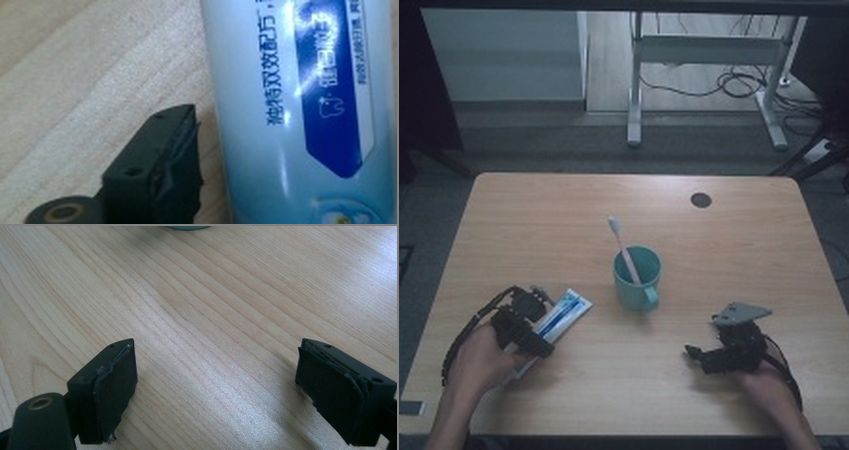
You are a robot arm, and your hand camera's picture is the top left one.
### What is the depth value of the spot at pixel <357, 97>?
8.1 cm

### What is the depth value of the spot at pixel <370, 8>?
8.2 cm

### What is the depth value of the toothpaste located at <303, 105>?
8.2 cm

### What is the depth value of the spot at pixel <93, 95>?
12.0 cm

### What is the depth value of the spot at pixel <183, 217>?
8.7 cm

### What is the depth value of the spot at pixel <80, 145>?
12.1 cm

